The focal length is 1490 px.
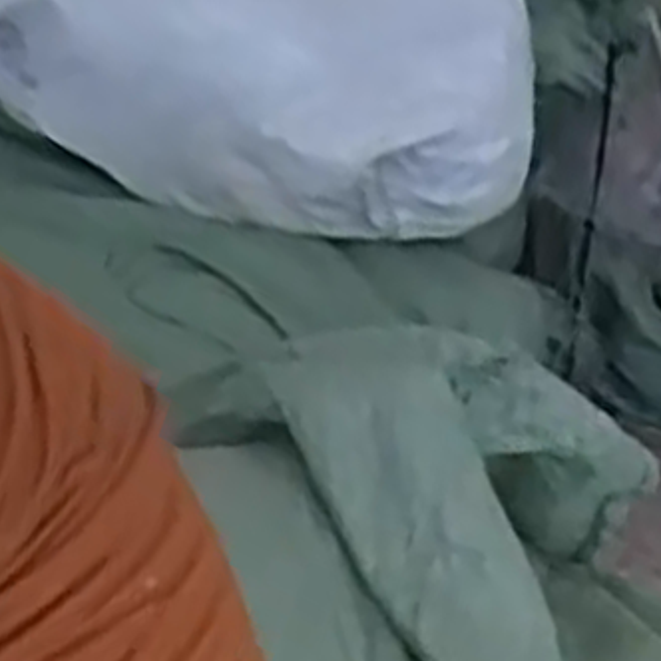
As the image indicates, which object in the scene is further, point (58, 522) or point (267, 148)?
point (267, 148)

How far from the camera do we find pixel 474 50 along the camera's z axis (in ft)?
4.210

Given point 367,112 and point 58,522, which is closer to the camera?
point 58,522

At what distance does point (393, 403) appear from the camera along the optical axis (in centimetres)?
69.9

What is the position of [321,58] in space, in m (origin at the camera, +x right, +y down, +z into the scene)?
(-0.006, -0.215, 1.211)

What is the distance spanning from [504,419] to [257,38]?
0.547 metres

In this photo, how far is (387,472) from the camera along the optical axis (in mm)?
687

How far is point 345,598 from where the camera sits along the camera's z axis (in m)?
0.674

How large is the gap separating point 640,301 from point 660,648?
3.236 ft

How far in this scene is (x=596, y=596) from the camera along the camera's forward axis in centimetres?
80.8

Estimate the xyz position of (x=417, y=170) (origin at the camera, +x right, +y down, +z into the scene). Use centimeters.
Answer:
(7.3, -13.3, 125.7)

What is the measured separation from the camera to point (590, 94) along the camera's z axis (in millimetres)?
1594

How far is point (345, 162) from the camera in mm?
1226

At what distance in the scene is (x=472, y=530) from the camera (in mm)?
674

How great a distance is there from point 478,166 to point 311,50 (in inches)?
6.87

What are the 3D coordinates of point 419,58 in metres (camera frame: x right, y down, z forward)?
(0.074, -0.221, 1.240)

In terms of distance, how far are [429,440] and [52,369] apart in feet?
1.153

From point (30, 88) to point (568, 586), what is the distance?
2.273ft

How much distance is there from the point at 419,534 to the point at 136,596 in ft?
1.089

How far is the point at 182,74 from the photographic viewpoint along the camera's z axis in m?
1.230
